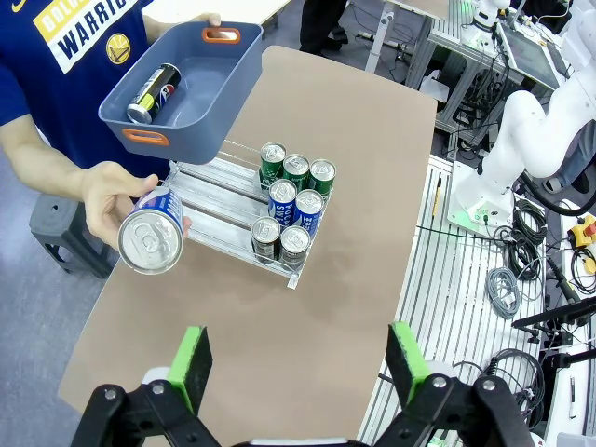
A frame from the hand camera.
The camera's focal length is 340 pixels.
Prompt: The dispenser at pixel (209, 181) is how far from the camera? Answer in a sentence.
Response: The depth of the dispenser at pixel (209, 181) is 30.0 inches.

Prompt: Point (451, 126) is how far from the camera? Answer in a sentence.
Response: The depth of point (451, 126) is 78.6 inches.

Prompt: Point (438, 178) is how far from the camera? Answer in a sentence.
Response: The depth of point (438, 178) is 40.1 inches.

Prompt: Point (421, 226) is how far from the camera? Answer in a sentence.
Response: The depth of point (421, 226) is 36.3 inches.

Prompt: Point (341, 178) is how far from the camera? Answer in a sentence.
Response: The depth of point (341, 178) is 31.8 inches.

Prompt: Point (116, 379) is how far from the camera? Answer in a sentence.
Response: The depth of point (116, 379) is 21.7 inches.

